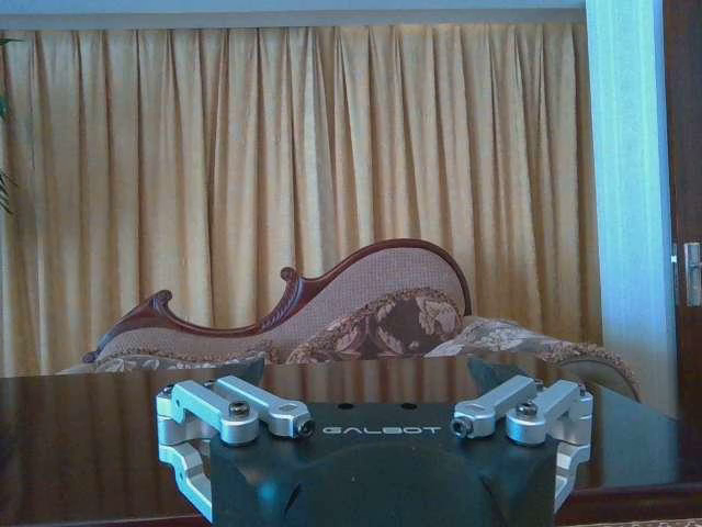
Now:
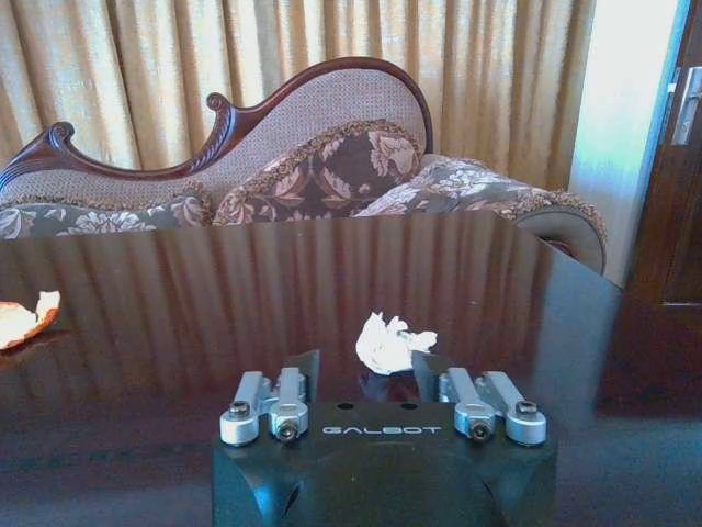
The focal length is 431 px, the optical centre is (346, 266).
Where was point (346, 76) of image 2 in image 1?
[394, 253]
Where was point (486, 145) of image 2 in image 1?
[519, 308]
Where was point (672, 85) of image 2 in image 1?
[674, 256]
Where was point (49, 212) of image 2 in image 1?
[146, 362]
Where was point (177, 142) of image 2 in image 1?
[248, 307]
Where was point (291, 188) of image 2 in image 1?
[350, 344]
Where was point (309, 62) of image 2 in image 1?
[361, 242]
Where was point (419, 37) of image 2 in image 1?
[451, 222]
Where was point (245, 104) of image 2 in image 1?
[309, 276]
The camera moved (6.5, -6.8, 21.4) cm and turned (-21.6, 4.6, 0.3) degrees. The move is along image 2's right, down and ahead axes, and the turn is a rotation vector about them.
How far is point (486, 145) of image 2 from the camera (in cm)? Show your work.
Same point in image 1: (519, 308)
Lens distortion: small
Without the rotation = (519, 308) rotated by (21.6, -4.6, -0.3) degrees = (485, 142)
Parallax in y = 142 - 145 = -3 px, too small to triangulate
Depth: about 229.1 cm
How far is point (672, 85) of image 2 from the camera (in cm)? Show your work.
Same point in image 1: (674, 256)
Lens distortion: small
Without the rotation = (674, 256) rotated by (21.6, -4.6, -0.3) degrees = (646, 88)
Parallax in x = 646 - 672 = -26 px
Pixels from centre = 646 - 346 = 300 px
Depth = (focal length * move right - pixels from centre * move ahead) / parallax = (431 * 6.5 - 300 * 21.4) / (-26) = (2801.5 - 6420) / (-26) = -3618.5 / (-26) = 139.2 cm
